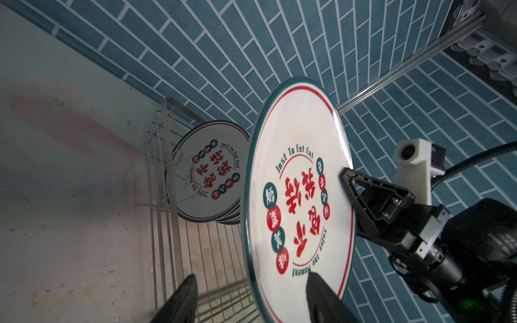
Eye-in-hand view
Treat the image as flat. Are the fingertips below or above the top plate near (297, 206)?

Below.

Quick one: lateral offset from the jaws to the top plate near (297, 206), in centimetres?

4 centimetres to the right.

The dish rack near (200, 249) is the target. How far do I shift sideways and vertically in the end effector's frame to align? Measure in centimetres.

11 centimetres to the left; 22 centimetres down.

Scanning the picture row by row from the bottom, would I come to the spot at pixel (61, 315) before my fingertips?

Yes.

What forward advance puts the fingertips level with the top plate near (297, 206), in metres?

0.07 metres.

